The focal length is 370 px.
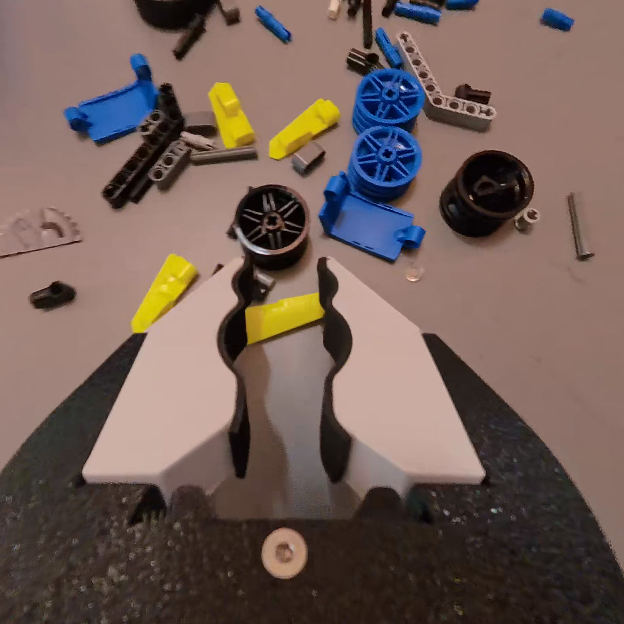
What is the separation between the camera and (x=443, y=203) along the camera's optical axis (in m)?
0.168

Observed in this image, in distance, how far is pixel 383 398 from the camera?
0.262ft

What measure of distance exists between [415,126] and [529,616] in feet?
0.614

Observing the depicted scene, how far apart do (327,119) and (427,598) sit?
17.8cm

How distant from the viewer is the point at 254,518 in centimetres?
14.2

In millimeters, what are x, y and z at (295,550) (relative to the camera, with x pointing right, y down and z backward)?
(-3, 33, -53)

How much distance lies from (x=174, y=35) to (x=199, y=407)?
207 millimetres

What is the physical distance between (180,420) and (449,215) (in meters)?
0.143

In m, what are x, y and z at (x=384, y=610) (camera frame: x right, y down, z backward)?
(0.009, 0.036, -0.047)

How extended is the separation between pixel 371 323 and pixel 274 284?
7.1 cm

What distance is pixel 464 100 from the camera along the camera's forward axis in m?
0.180

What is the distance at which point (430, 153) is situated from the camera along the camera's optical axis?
18.0cm

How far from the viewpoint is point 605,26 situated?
0.201m

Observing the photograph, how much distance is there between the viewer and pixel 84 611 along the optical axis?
4.4 centimetres

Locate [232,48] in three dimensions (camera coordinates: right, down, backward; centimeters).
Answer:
(-4.3, -13.9, -18.7)

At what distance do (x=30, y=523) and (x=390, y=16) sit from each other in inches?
9.98

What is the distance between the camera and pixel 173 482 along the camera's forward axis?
63 millimetres

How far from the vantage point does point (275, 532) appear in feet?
0.174
